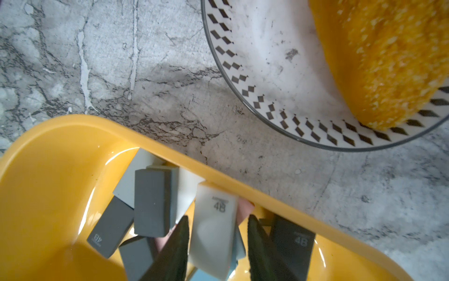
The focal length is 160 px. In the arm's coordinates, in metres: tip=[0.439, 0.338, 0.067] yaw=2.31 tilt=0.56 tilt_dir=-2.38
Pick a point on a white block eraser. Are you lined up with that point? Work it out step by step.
White block eraser: at (214, 238)
Spot straight below the gripper: (220, 226)
Error right in the picture: about -0.004 m
Error up in the picture: about -0.007 m
Picture right, in the arm's axes = (cos(yaw), sin(yaw)) = (cos(2.31), sin(2.31)) = (-0.674, 0.739)
Picture up, in the arm's axes = (-sin(yaw), cos(yaw)) = (-0.739, -0.674)
Move = error right * picture right + error up * picture up = -0.004 * (-0.674, 0.739) + (-0.007) * (-0.739, -0.674) = (0.008, 0.002) m
Target = tip + move = (0.439, 0.338) + (0.008, 0.002) = (0.447, 0.340) m
Length of the move = sqrt(0.008^2 + 0.002^2) = 0.008 m
Lined up (within 0.02 m)? 0.008 < 0.02, so yes
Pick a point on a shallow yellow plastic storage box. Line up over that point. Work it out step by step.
Shallow yellow plastic storage box: at (48, 175)
Spot straight below the gripper: (220, 226)
Error right in the picture: about -0.117 m
Error up in the picture: about 0.026 m
Picture right, in the arm's axes = (cos(yaw), sin(yaw)) = (cos(2.31), sin(2.31)) = (-0.674, 0.739)
Picture up, in the arm's axes = (-sin(yaw), cos(yaw)) = (-0.739, -0.674)
Move = error right * picture right + error up * picture up = -0.117 * (-0.674, 0.739) + 0.026 * (-0.739, -0.674) = (0.060, -0.104) m
Target = tip + move = (0.439, 0.338) + (0.060, -0.104) = (0.499, 0.234) m
Length of the move = sqrt(0.060^2 + (-0.104)^2) = 0.120 m
Lined up to begin with (within 0.02 m)? 0.120 >= 0.02, so no
